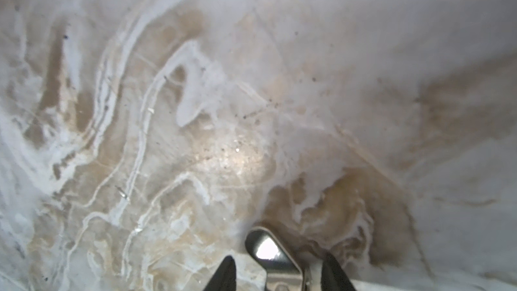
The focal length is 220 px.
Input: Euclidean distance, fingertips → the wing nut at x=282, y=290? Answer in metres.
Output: 0.008 m away.
